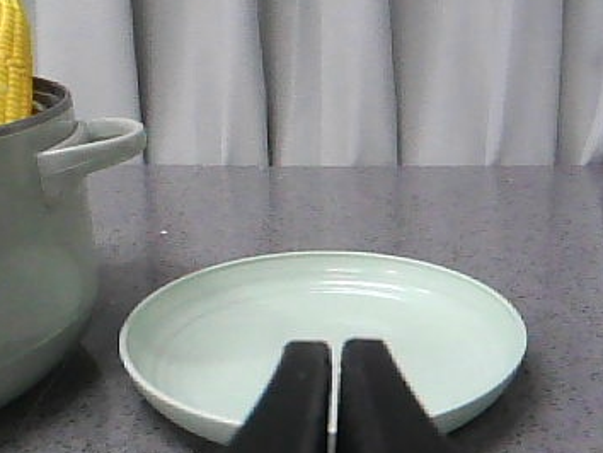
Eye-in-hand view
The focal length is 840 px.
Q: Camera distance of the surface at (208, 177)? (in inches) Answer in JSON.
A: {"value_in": 31.5}
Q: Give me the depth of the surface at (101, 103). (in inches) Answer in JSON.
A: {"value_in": 32.2}
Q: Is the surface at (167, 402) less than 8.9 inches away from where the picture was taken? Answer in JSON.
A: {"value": false}
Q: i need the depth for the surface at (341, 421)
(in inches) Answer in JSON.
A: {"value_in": 4.0}
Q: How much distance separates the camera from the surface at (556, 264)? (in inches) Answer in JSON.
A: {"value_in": 22.3}
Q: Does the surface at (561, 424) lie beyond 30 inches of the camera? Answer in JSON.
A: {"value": false}
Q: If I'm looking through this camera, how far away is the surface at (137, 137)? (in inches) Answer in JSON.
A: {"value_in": 15.6}
